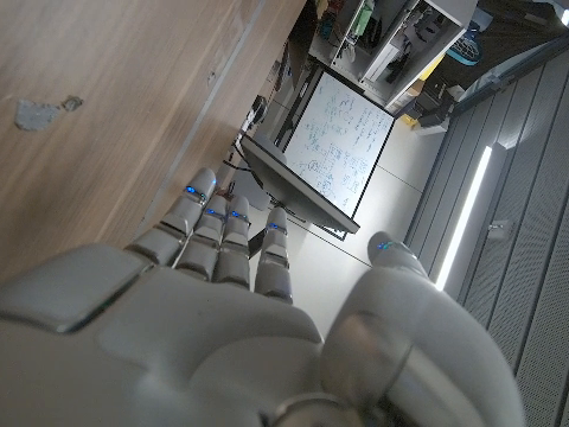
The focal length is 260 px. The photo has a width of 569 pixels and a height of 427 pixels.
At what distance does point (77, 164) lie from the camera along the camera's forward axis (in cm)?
18.4

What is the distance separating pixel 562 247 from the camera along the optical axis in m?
1.274

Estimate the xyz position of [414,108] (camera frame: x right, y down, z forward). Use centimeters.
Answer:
(109.7, -81.5, 222.4)

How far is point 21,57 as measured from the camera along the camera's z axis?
4.80 inches

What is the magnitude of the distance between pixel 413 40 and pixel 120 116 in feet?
7.536

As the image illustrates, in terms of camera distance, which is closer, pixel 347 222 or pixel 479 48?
pixel 347 222

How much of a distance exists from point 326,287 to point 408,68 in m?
1.796

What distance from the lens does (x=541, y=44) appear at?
1.719m

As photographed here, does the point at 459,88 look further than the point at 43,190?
Yes

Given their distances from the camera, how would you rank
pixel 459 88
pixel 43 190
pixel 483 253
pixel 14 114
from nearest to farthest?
pixel 14 114 < pixel 43 190 < pixel 483 253 < pixel 459 88

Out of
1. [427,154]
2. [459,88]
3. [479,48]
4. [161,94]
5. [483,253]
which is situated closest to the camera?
[161,94]

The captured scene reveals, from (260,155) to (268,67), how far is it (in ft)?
0.608

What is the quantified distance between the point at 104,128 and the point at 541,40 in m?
2.503

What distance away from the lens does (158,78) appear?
22.9 cm

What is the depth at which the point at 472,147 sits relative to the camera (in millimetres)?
2168

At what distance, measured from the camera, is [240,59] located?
1.336 feet

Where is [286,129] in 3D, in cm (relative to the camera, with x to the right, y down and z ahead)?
(1.6, -60.2, 206.9)

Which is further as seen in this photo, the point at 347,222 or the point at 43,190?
the point at 347,222

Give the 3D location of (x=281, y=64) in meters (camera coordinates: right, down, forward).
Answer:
(-0.010, -0.533, 1.033)

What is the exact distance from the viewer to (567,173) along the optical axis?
1399 mm

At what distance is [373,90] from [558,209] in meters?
1.439

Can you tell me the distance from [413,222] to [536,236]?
1.063 meters

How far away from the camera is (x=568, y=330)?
1114 millimetres
